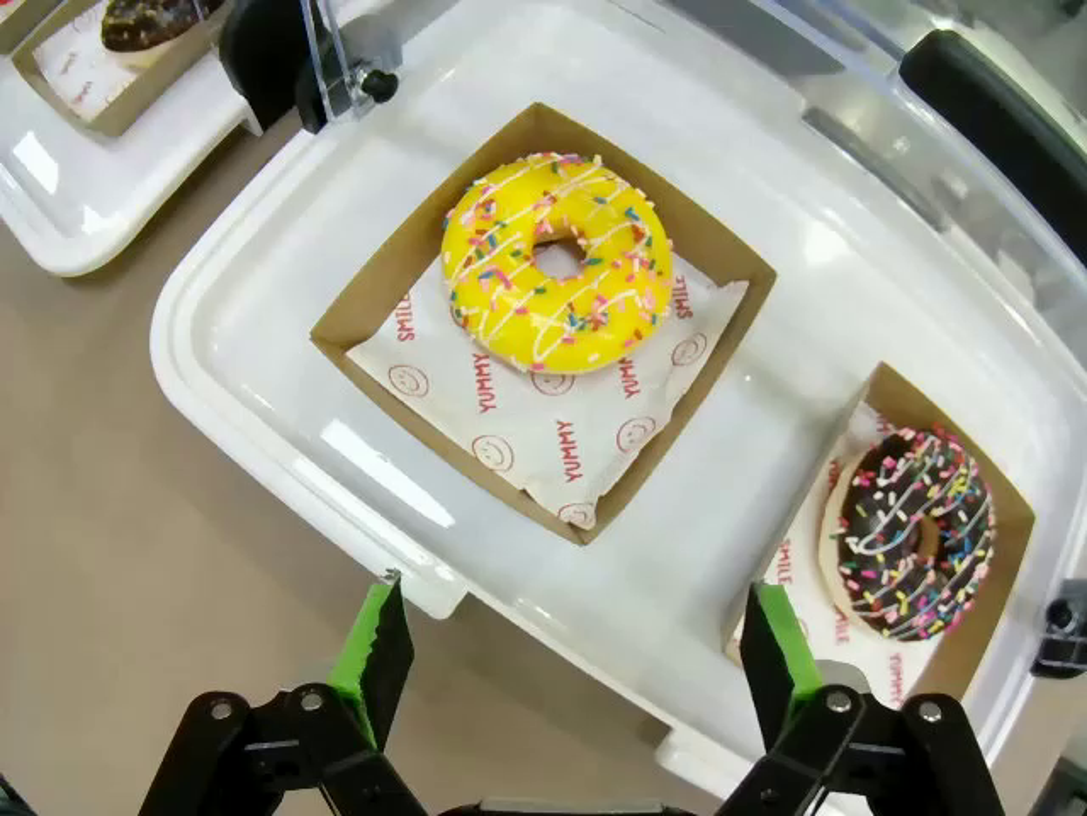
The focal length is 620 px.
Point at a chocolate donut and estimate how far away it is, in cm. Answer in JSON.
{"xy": [907, 536], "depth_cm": 21.9}
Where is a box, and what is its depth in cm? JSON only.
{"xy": [537, 128], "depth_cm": 24.9}
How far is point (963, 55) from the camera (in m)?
0.071
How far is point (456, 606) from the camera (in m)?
0.218
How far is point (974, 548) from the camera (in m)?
0.224
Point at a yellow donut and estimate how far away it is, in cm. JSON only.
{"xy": [574, 323], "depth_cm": 22.5}
